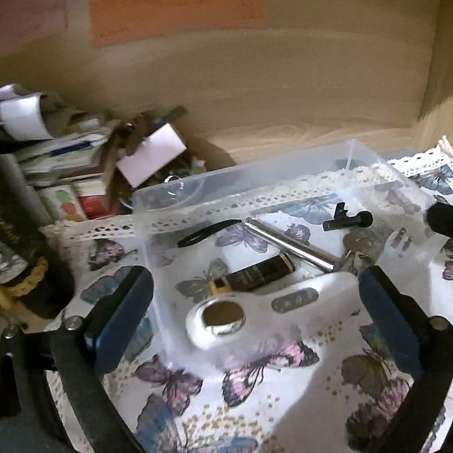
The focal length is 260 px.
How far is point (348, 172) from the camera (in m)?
0.318
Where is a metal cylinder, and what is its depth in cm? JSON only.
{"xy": [276, 238], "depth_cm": 25.8}
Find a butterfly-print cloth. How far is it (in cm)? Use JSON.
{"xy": [314, 404], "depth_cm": 14.1}
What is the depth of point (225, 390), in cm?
15.0
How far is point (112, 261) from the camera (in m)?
0.228
